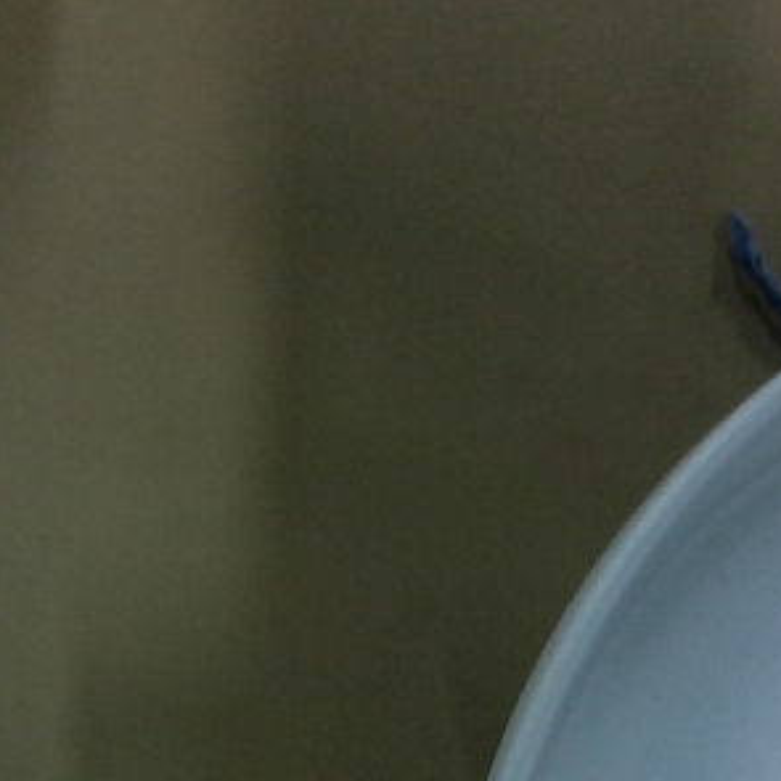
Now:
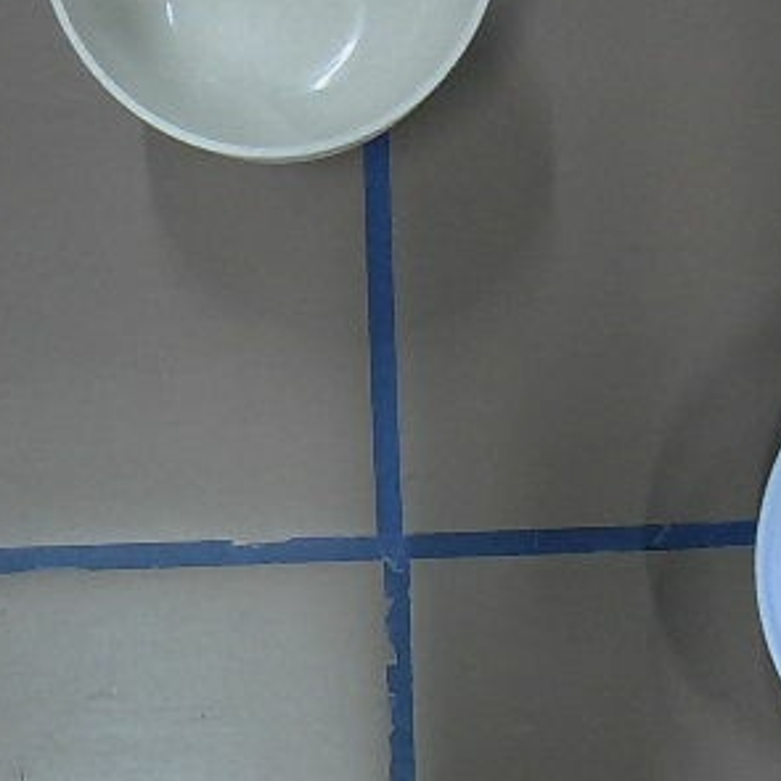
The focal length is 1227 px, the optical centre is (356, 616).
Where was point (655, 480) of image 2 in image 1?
[234, 737]
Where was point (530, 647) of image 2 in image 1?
out of view
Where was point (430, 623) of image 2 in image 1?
out of view
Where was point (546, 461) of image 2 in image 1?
out of view
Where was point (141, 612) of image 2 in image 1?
out of view
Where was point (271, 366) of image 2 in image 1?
out of view
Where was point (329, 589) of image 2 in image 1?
out of view
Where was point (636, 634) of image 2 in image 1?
out of view
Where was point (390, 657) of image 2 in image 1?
out of view
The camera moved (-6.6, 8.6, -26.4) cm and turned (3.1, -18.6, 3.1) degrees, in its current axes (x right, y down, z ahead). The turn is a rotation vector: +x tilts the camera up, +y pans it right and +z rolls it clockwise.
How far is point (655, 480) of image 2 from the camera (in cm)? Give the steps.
Same point in image 1: (234, 737)
Lens distortion: small
With the camera's turn undone = (234, 737) rotated by (-3.1, 18.6, -3.1) degrees = (647, 804)
Parallax in y = 804 - 480 = 324 px
Pixels from centre = 804 - 616 = 188 px
Depth = (focal length * move down - pixels from centre * move ahead) / parallax = (1227 * 8.6 - 188 * (-26.4)) / 324 = (10552.2 - (-4963.2)) / 324 = 15515.4 / 324 = 47.9 cm
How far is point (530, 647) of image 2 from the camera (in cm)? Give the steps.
Same point in image 1: out of view, so can't triangulate
Depth by eye: about 48.5 cm
